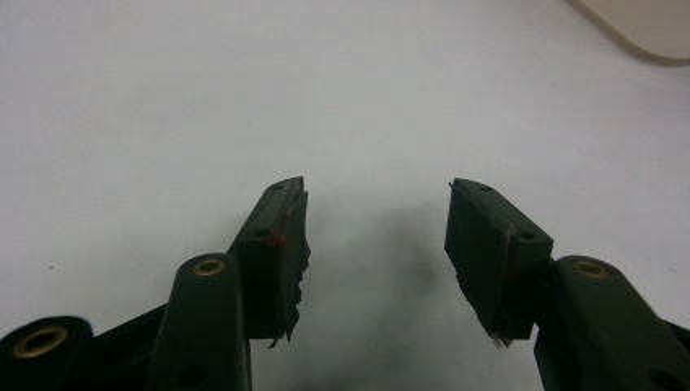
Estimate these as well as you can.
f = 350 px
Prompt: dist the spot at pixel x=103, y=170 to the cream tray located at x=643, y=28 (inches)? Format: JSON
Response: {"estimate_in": 11.1}

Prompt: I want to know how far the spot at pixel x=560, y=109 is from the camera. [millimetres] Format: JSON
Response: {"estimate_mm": 164}

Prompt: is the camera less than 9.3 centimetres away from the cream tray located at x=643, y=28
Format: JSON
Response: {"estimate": false}

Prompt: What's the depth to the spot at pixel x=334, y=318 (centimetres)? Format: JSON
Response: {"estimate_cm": 11.5}

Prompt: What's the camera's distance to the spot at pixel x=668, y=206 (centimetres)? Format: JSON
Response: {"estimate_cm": 13.8}

